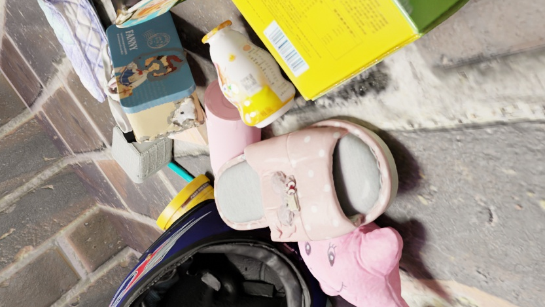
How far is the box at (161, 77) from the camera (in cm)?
71.7
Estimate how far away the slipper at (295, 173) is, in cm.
62.1
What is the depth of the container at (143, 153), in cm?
109.9
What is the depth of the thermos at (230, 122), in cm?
75.4
